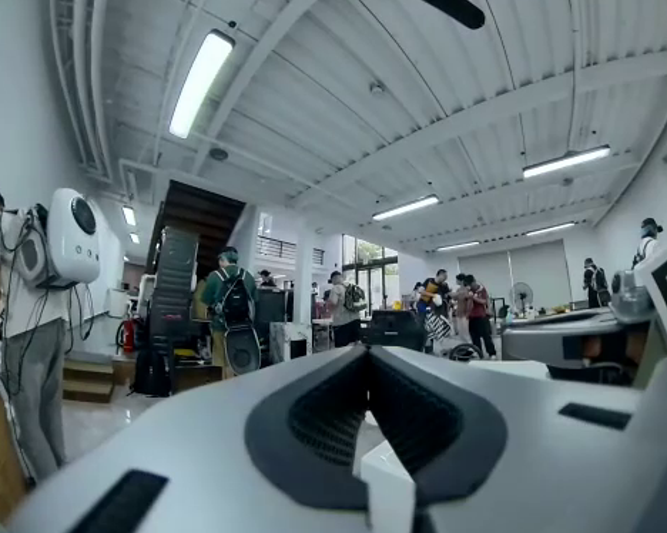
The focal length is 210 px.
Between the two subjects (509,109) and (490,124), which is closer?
(509,109)

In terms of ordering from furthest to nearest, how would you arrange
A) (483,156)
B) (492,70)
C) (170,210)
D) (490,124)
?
1. (170,210)
2. (483,156)
3. (490,124)
4. (492,70)

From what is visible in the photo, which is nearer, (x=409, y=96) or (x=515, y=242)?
(x=409, y=96)

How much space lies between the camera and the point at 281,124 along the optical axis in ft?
6.359

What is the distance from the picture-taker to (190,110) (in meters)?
1.290

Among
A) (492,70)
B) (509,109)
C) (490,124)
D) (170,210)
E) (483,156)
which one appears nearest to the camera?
(492,70)

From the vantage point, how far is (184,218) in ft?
10.193

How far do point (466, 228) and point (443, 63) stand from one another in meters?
3.586

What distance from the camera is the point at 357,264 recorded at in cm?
462.2

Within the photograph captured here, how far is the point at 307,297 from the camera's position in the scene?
11.725ft

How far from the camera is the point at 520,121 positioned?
4.714ft

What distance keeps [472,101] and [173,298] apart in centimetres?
397.6

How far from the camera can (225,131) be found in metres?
2.007

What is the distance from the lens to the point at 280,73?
52.86 inches

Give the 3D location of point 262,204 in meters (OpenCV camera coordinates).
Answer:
(-1.135, -0.963, 3.276)

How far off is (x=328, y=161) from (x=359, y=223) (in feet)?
5.755

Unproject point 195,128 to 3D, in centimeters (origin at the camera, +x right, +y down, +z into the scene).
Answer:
(-154.3, -143.3, 188.1)

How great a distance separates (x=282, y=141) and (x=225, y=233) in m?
2.152

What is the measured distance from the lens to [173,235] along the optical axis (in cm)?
253.5

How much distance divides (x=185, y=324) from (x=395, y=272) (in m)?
3.556

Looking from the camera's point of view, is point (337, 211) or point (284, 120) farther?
point (337, 211)

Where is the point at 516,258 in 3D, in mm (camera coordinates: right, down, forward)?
(3658, -70, 3426)

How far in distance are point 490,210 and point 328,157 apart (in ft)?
10.547
